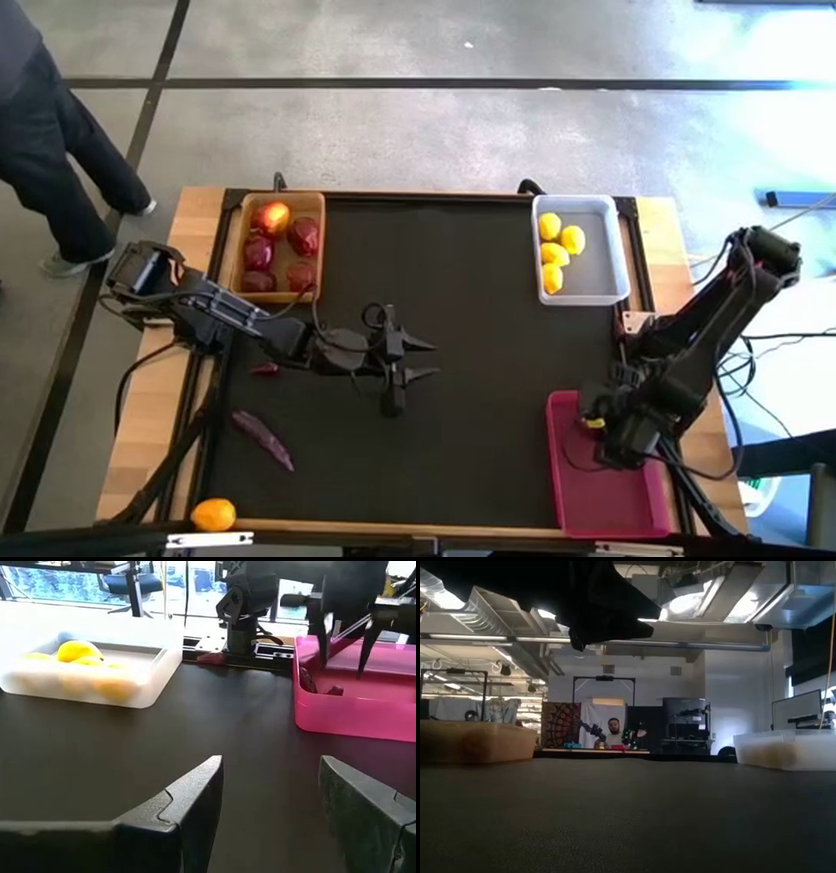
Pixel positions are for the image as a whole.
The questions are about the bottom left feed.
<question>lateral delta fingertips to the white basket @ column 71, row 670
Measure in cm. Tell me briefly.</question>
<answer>24.9 cm to the left, more or less.</answer>
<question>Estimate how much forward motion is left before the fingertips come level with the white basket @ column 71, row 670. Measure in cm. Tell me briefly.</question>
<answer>Roughly 27.8 cm ahead of the tips.</answer>
